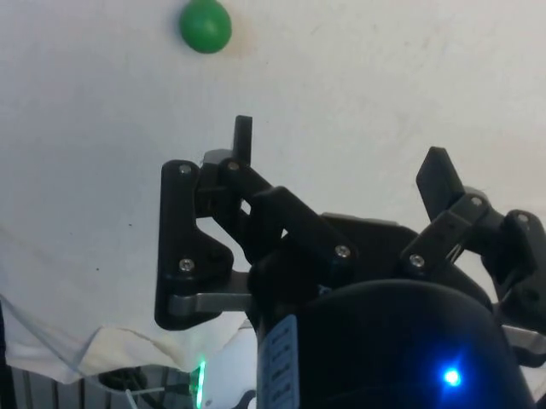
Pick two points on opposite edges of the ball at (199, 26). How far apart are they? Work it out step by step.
Physical span ≈ 4.3 cm
Edge pixels: (178, 26), (231, 26)
Span in pixels = 231 − 178 = 53 px
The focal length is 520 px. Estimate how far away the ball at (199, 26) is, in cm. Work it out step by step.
Distance = focal length × physical span / span in pixels = 520 × 4.3 / 53 = 42.2 cm
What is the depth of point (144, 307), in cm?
68.2
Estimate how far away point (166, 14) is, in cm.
45.2
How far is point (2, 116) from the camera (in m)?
0.510
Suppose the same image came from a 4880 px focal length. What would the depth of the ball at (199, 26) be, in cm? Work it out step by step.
Distance = focal length × physical span / span in pixels = 4880 × 4.3 / 53 = 395.9 cm
